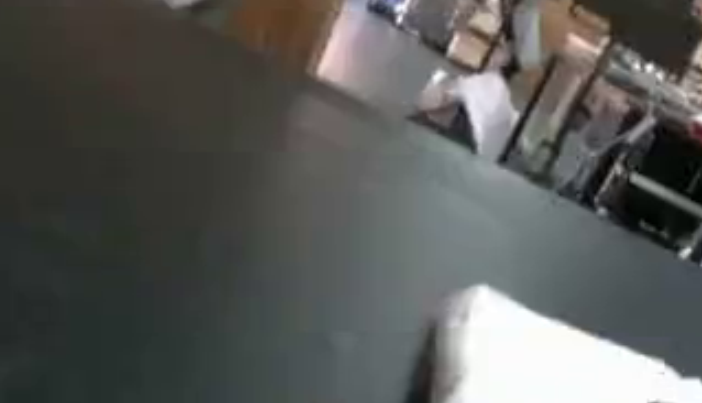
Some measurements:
From the camera's viewpoint, the farther of the spot at pixel 344,377 and the spot at pixel 214,401 is the spot at pixel 344,377.
A string stretched from the spot at pixel 80,274 to the spot at pixel 34,51 would measure 18.5 cm.
Going straight from the spot at pixel 344,377 to the spot at pixel 287,377 covers 2.2 cm.
From the spot at pixel 221,95 to the spot at pixel 214,401 it is 26.3 cm.
The range from the camera to the spot at pixel 221,95 is 45.0 cm.
The distance between the lens and the spot at pixel 287,377 is 24.0 cm.
The image puts the spot at pixel 34,51 at a depth of 39.0 cm.
